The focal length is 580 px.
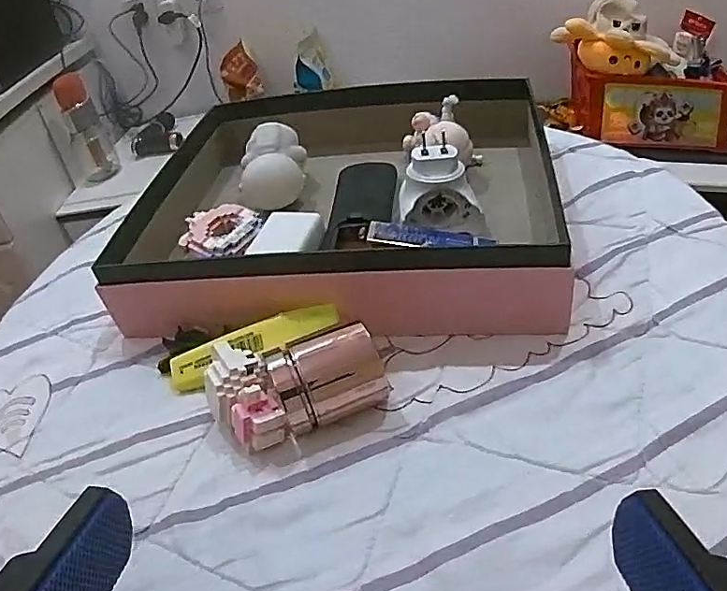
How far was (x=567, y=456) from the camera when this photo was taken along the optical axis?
0.249 metres

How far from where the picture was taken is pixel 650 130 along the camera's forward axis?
101.5 cm

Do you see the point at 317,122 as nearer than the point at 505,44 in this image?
Yes

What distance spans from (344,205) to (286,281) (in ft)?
0.373

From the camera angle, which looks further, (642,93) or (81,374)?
(642,93)

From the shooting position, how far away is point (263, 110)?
1.625 ft

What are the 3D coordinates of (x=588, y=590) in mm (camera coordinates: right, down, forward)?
(91, 118, 198)

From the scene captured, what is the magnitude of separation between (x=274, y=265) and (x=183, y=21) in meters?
1.178

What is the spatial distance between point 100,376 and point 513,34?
1.162m

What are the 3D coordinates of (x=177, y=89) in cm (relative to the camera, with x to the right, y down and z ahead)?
(-47.0, -52.8, 135.0)

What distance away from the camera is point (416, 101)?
469mm

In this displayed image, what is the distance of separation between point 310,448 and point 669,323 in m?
0.211

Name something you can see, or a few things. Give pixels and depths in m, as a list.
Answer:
- pink box (341, 304): 0.318 m

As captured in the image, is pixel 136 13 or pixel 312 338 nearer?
pixel 312 338

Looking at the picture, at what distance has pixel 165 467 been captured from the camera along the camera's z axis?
11.05 inches

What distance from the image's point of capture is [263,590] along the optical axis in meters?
0.222

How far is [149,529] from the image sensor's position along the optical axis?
0.252m

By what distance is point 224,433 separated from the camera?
29.5 centimetres
